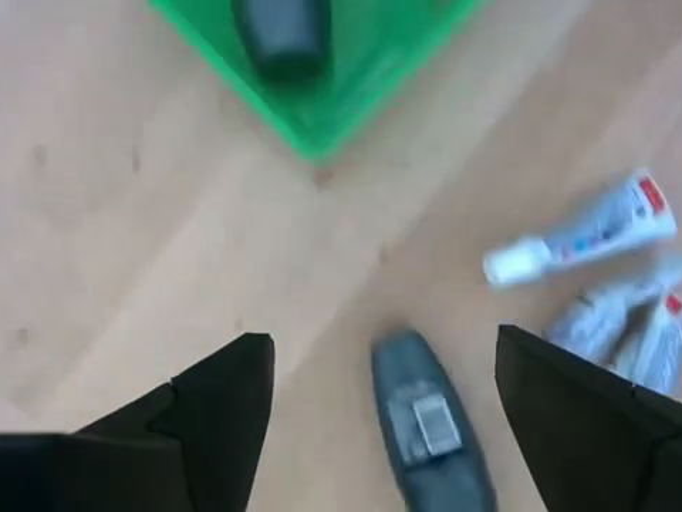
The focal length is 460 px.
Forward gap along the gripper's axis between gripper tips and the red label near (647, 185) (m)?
0.134 m.
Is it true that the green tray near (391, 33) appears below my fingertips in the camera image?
No.
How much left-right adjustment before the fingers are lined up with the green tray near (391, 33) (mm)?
Right: 15 mm.
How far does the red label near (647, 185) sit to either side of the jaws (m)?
Right: 0.145 m.
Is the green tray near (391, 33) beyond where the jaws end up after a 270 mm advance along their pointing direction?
No.
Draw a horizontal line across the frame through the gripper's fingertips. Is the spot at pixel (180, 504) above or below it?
Below.
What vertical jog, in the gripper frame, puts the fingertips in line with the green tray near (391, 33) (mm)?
Up: 85 mm.
